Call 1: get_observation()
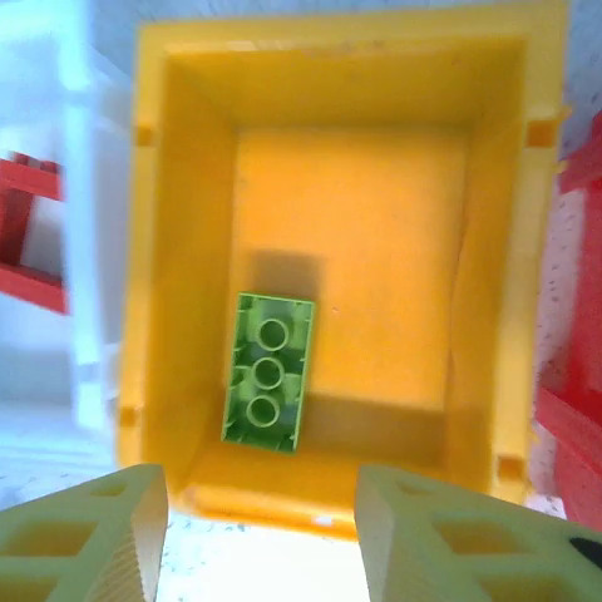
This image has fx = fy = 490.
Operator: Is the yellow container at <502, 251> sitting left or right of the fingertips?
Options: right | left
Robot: right
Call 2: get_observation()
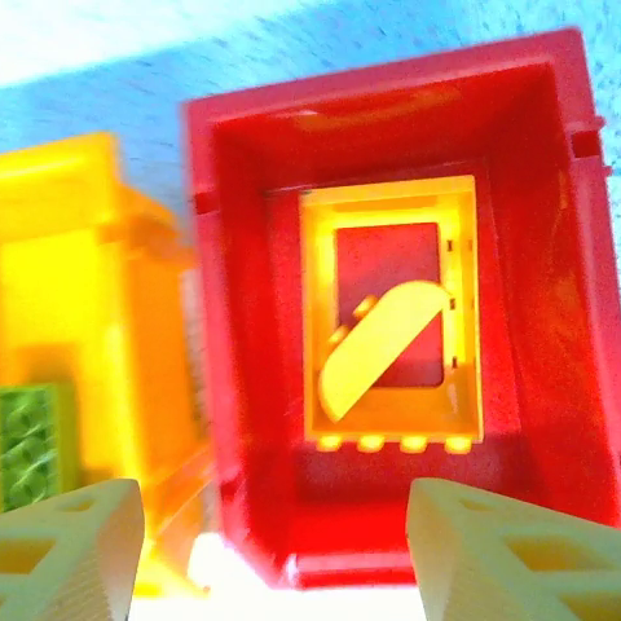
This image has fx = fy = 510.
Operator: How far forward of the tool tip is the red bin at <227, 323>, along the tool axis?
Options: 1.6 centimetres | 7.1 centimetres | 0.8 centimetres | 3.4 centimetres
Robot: 7.1 centimetres
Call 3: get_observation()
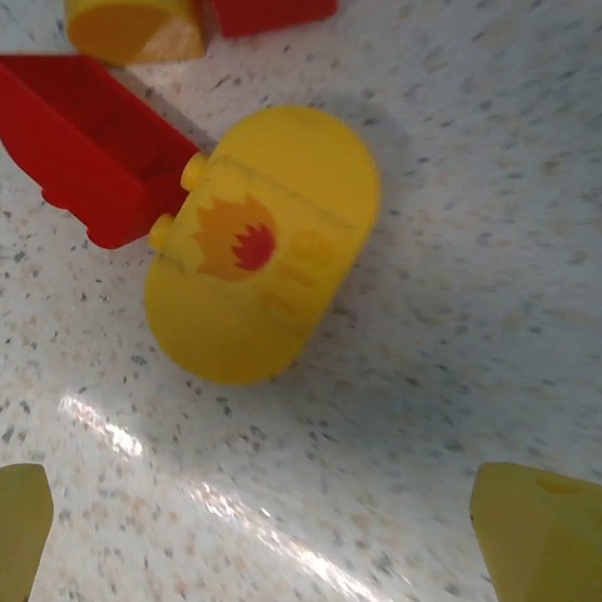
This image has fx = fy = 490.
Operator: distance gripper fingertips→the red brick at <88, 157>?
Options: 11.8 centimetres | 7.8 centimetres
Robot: 7.8 centimetres
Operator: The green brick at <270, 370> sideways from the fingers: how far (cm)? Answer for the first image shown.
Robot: 0.5 centimetres to the right
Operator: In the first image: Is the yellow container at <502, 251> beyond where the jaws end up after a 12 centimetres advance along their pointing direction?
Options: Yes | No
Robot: No
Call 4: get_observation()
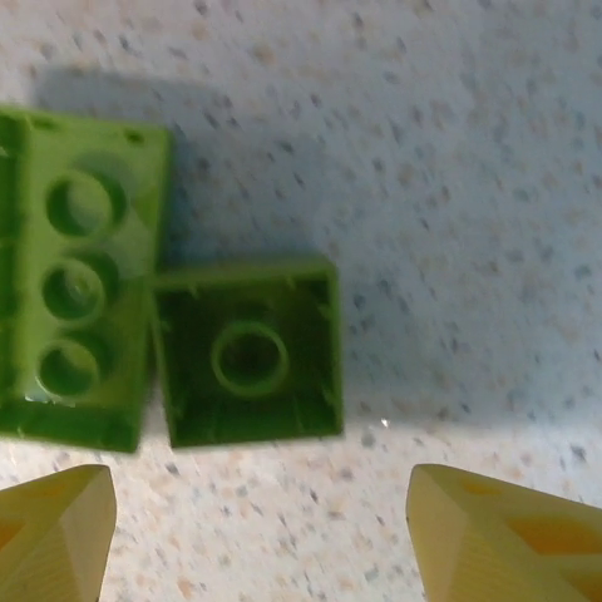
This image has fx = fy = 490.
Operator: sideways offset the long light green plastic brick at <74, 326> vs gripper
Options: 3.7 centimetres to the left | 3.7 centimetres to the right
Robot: 3.7 centimetres to the left
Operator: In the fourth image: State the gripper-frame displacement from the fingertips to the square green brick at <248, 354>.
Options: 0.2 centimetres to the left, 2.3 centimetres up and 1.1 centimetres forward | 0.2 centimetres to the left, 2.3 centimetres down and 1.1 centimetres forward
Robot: 0.2 centimetres to the left, 2.3 centimetres up and 1.1 centimetres forward
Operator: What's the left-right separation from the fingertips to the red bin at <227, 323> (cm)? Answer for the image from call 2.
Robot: 1.4 centimetres to the left
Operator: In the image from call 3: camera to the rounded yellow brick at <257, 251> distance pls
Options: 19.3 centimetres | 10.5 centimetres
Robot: 10.5 centimetres
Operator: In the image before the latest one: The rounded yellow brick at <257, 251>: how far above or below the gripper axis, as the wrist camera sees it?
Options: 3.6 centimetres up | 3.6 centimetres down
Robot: 3.6 centimetres up
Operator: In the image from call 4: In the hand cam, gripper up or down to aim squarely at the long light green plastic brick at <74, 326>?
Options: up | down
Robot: up
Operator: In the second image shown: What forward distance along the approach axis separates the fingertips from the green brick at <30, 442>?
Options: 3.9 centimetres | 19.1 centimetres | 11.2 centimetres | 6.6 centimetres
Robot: 11.2 centimetres
